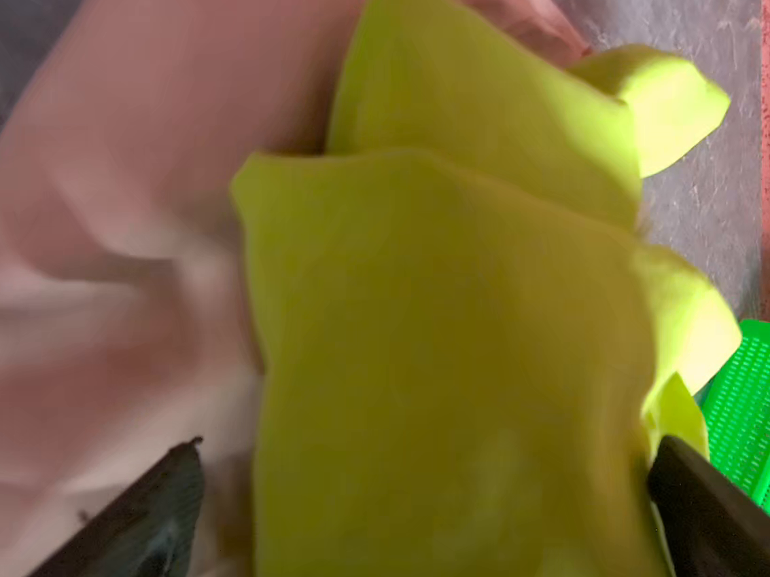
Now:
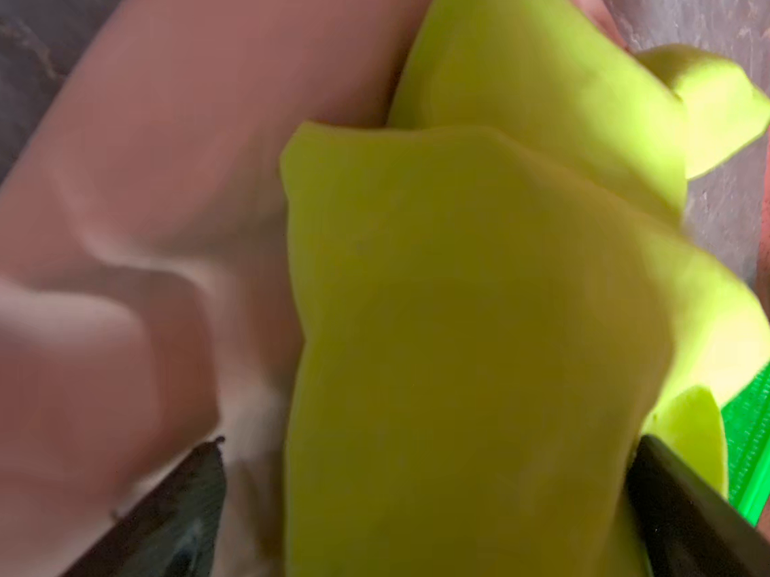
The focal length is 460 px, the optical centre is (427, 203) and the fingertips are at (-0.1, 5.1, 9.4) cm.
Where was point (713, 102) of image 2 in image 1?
[664, 102]
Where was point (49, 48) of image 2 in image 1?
[1, 86]
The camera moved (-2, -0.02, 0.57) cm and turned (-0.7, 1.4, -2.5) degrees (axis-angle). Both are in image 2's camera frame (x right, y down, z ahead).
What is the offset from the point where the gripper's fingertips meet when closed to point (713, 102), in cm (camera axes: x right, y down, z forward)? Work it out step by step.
Same point in image 1: (664, 102)
Lens distortion: small
Without the rotation = (664, 102) rotated by (0.7, -1.4, 2.5) degrees = (655, 107)
Parallax in x = 655 − 713 = -58 px
Pixels from centre = 655 − 427 = 228 px
Depth = (focal length × move right − pixels from centre × move ahead) ÷ parallax = (460 × (-2) − 228 × 0.57) ÷ (-58) = (-920 − 129.96) ÷ (-58) = -1049.96 ÷ (-58) = 18.1 cm
Right of the camera ≈ 11.3 cm
Down from the camera ≈ -3.7 cm
Offset = (right, down, depth) − fingertips = (11.3, -3.7, 18.1) − (-0.1, 5.1, 9.4) = (11.4, -8.8, 8.7) cm
Between the fingers? no
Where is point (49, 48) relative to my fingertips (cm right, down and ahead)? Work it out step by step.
Same point in image 1: (1, 86)
Lens distortion: small
Without the rotation = (1, 86) rotated by (0.7, -1.4, 2.5) degrees = (-16, 58)
Parallax in x = -16 − 49 = -65 px
Pixels from centre = -16 − 427 = -443 px
Depth = (focal length × move right − pixels from centre × move ahead) ÷ parallax = (460 × (-2) − (-443) × 0.57) ÷ (-65) = (-920 − (-252.51)) ÷ (-65) = -667.49 ÷ (-65) = 10.3 cm
Right of the camera ≈ -8.5 cm
Down from the camera ≈ -3.3 cm
Offset = (right, down, depth) − fingertips = (-8.5, -3.3, 10.3) − (-0.1, 5.1, 9.4) = (-8.4, -8.4, 0.9) cm
Between the fingers? no
